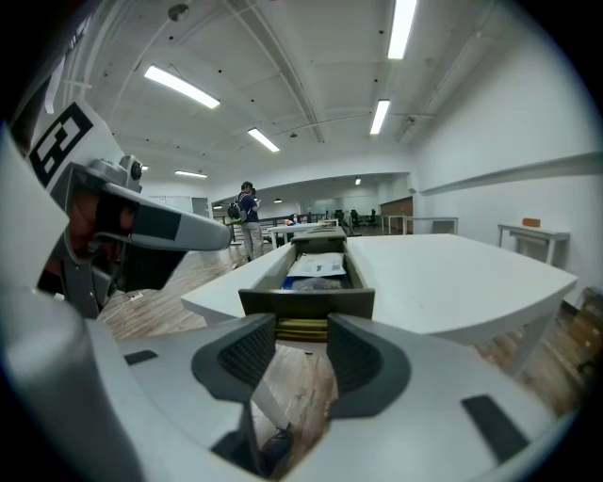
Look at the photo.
Operator: camera to the open drawer @ 305,302 distance pls
(in millimeters) Format: JSON
Robot: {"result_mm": 112}
Operator: If you measured from the camera, how much farther would the point at 414,160 be than the drawer handle @ 301,328? (in millimeters) Format: JSON
Robot: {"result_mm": 3208}
Operator: depth from camera for the point at 257,274
(in millimeters) Format: JSON
Robot: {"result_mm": 303}
Operator: Please give distance of the open drawer @ 305,302 from the point at 310,181. (in millimeters) Format: JSON
Robot: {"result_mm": 4991}
Operator: What distance is the point at 280,182 from the camera at? (in millimeters) Format: JSON
Robot: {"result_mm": 4740}
Operator: How far into the scene is the point at 288,313, counting from the camera? (in millimeters) Format: JSON
Robot: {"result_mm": 115}
Operator: Any idea how far the point at 414,160 is from the drawer handle @ 301,328? (in millimeters) Format: JSON
Robot: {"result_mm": 5374}
Operator: How far away from the viewer does the point at 310,181 sit? (in millimeters) Format: JSON
Robot: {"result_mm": 4583}
